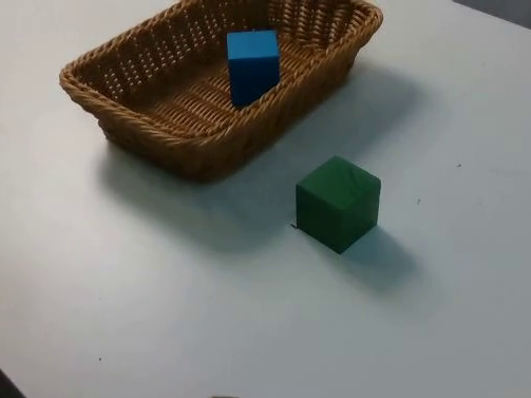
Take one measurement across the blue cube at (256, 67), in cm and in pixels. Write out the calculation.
Actual size ≈ 4.8 cm
Endpoints: (229, 70), (279, 66)
Apparent size = √((279 - 229)² + (70 - 66)²) = 50 px
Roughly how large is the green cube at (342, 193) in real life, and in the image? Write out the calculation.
Actual size ≈ 6.7 cm
Endpoints: (315, 237), (359, 168)
Apparent size = √((359 - 315)² + (237 - 168)²) = 82 px
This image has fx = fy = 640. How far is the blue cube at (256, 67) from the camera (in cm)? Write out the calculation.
Distance = focal length · actual size / apparent size = 640 · 4.8 / 50 = 61.4 cm
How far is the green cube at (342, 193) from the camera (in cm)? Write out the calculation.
Distance = focal length · actual size / apparent size = 640 · 6.7 / 82 = 52.3 cm
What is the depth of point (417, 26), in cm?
77.0
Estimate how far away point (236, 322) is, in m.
0.488
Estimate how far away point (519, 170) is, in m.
0.593
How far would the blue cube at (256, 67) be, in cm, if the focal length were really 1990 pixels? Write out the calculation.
Distance = focal length · actual size / apparent size = 1990 · 4.8 / 50 = 191.0 cm
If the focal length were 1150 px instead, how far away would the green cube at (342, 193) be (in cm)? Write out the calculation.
Distance = focal length · actual size / apparent size = 1150 · 6.7 / 82 = 94.0 cm
